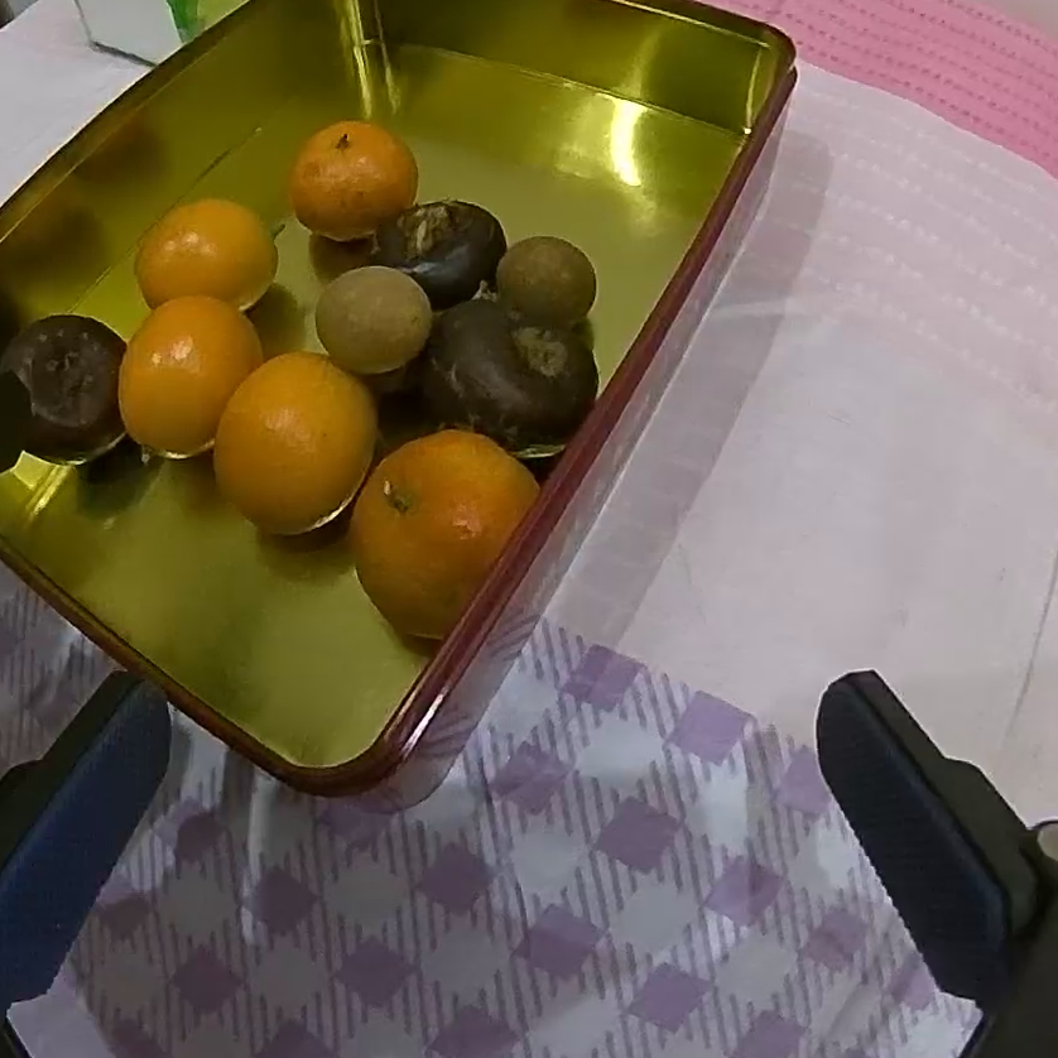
Assuming the gold tray near (601,114) stays put, should the small olive-brown round fruit near (370,313) be carried down or up in the picture to reach it?
up
For the gold tray near (601,114), the stationary target, which direction must the small olive-brown round fruit near (370,313) be moved horizontally in the image?
right
Can you tell whether the small olive-brown round fruit near (370,313) is farther from the camera or closer to it than the gold tray near (601,114)?
closer
So the gripper opens to 0.4 inches. Is the small olive-brown round fruit near (370,313) narrow enough for it?
no
